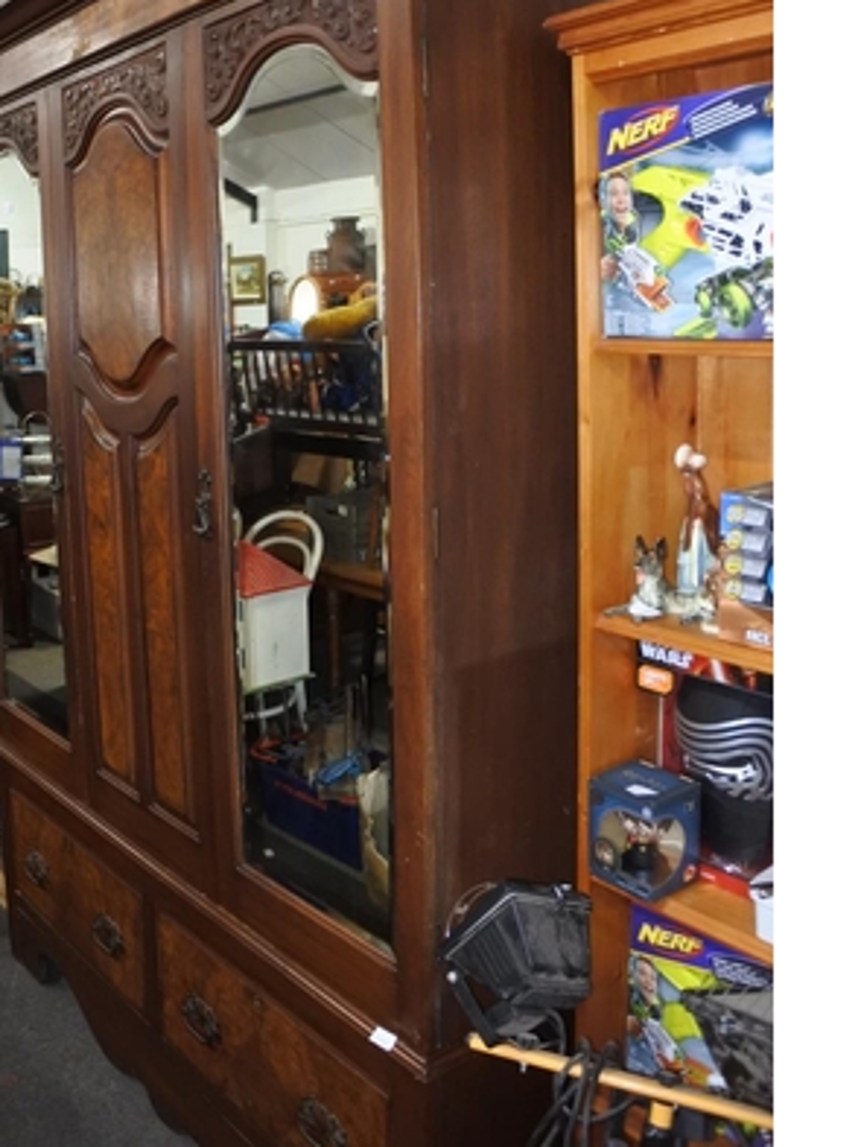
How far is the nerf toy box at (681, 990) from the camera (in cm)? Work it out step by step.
Opposite edges: (633, 907), (770, 1108)
Actual size ≈ 31.4 cm
Apparent size = √((770 - 633)² + (1108 - 907)²) = 243 px
Focal length ≈ 1140 px
Distance = focal length × actual size / apparent size = 1140 × 31.4 / 243 = 147.3 cm
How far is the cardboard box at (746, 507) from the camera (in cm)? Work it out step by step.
Opposite edges: (719, 507), (773, 507)
Actual size ≈ 6.2 cm
Apparent size = 773 - 719 = 54 px
Distance = focal length × actual size / apparent size = 1140 × 6.2 / 54 = 130.9 cm
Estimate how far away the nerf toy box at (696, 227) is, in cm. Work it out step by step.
Opposite edges: (685, 97), (685, 339)
Actual size ≈ 27.4 cm
Apparent size = 339 - 97 = 242 px
Distance = focal length × actual size / apparent size = 1140 × 27.4 / 242 = 129.1 cm
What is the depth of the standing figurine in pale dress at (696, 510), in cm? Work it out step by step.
Opposite edges: (690, 444), (692, 596)
Actual size ≈ 19.4 cm
Apparent size = √((692 - 690)² + (596 - 444)²) = 152 px
Distance = focal length × actual size / apparent size = 1140 × 19.4 / 152 = 145.5 cm
